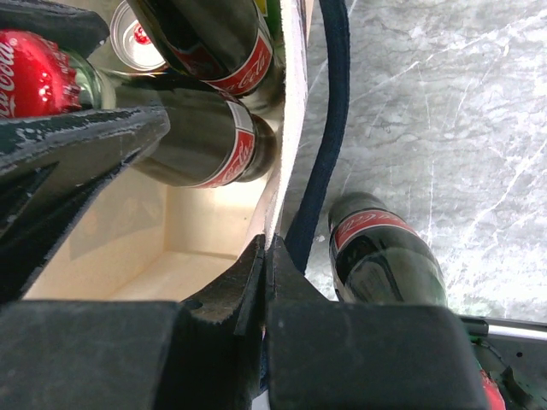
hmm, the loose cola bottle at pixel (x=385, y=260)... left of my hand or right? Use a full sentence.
The loose cola bottle at pixel (x=385, y=260) lies to the gripper's right.

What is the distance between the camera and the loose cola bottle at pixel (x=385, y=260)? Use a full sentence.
Looking through the camera, the loose cola bottle at pixel (x=385, y=260) is about 167mm away.

